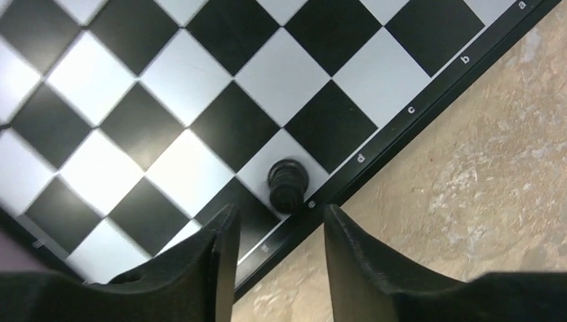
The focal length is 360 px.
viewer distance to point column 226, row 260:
10 centimeters
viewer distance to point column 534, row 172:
18 centimeters
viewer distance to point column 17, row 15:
16 centimeters
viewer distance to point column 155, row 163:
17 centimeters
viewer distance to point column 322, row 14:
16 centimeters
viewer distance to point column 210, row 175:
17 centimeters
